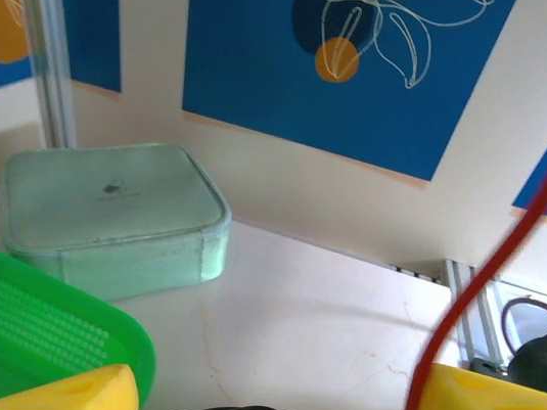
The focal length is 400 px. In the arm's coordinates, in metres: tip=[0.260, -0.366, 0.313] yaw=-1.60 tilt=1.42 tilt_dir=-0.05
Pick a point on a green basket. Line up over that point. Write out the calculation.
Green basket: pixel (48, 332)
Going straight down, the gripper lands: below the picture
Error right in the picture ≈ -0.173 m
Error up in the picture ≈ 0.197 m
Picture right, in the arm's axes = (cos(yaw), sin(yaw)) = (cos(-1.60), sin(-1.60)) = (-0.029, -1.000)
Picture up, in the arm's axes = (-sin(yaw), cos(yaw)) = (1.000, -0.029)
Move = error right * picture right + error up * picture up = -0.173 * (-0.029, -1.000) + 0.197 * (1.000, -0.029) = (0.202, 0.167) m
Target = tip + move = (0.260, -0.366) + (0.202, 0.167) = (0.462, -0.199) m
Length of the move = sqrt(0.202^2 + 0.167^2) = 0.262 m
Already lined up (within 0.02 m)? 0.262 >= 0.02, so no
